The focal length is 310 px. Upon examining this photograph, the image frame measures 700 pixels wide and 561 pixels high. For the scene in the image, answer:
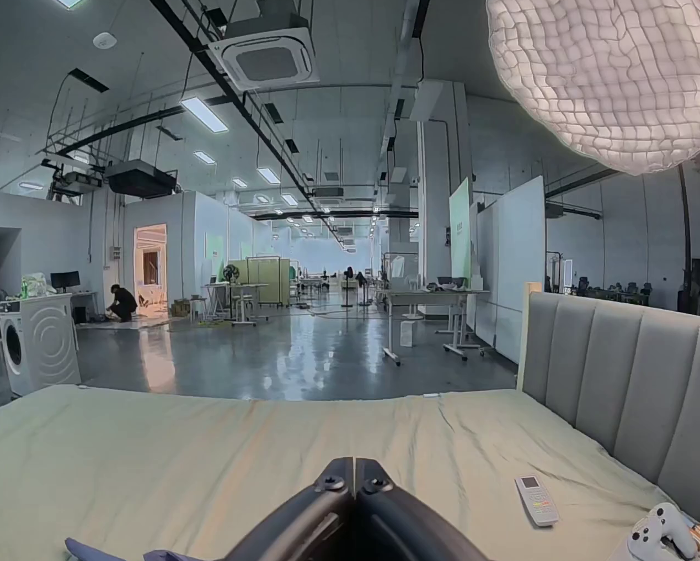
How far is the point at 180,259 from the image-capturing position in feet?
21.88

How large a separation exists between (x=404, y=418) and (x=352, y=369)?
220.3 centimetres

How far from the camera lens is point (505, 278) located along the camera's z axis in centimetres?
315.2

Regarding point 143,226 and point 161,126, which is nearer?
point 161,126

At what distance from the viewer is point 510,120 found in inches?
247.27

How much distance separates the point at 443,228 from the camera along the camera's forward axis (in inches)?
232.63

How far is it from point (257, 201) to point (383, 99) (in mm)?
3943

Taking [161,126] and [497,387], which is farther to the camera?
[161,126]

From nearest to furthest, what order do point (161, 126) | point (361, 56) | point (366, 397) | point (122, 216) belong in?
point (366, 397), point (361, 56), point (161, 126), point (122, 216)

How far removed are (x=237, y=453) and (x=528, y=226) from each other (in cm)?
290.1

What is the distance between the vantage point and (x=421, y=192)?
19.903ft

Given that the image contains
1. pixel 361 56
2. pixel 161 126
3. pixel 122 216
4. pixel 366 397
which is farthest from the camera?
pixel 122 216

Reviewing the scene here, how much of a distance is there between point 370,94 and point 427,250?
11.959 ft

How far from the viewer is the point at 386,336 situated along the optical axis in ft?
14.64

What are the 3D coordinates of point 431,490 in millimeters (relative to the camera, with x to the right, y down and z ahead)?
(155, 391, 486)

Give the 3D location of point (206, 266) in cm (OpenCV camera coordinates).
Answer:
(-339.0, -39.7, 698.1)

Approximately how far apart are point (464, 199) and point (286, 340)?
3.08 metres

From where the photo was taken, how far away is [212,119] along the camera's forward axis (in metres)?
4.29

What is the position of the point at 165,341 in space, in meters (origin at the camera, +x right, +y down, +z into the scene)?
(-2.843, 0.849, 4.233)

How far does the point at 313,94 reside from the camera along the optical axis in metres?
6.21

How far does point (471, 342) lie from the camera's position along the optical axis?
3.88 m

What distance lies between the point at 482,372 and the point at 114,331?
250.41 inches

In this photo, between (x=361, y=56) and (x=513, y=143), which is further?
(x=513, y=143)
